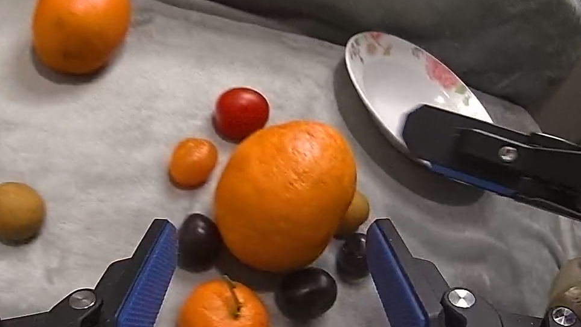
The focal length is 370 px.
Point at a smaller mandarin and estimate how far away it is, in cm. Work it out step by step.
Location: (193, 161)
Opposite edges: (183, 189), (201, 138)
Apparent span = √((201 − 183)² + (189 − 138)²) = 54 px
Real span ≈ 2.9 cm
Depth = focal length × real span ÷ apparent span = 370 × 2.9 ÷ 54 = 19.9 cm
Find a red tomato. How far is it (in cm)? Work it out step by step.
Location: (241, 112)
Opposite edges: (214, 128), (264, 96)
Apparent span = √((264 − 214)² + (128 − 96)²) = 59 px
Real span ≈ 3.6 cm
Depth = focal length × real span ÷ apparent span = 370 × 3.6 ÷ 59 = 22.6 cm
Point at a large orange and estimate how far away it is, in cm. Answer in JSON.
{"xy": [286, 197], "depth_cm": 14.3}
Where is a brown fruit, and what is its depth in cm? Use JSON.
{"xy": [15, 213], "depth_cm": 12.6}
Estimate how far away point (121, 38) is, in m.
0.214
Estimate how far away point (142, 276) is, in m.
0.084
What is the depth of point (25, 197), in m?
0.132
